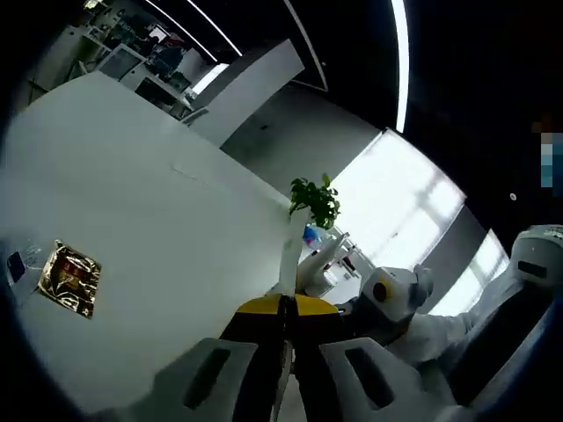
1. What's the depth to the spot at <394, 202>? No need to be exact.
233 centimeters
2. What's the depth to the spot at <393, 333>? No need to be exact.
17 centimeters
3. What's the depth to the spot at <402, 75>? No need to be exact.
127 centimeters
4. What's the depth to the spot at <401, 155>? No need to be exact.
240 centimeters
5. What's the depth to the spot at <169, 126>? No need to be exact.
62 centimeters
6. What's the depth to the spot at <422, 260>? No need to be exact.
194 centimeters
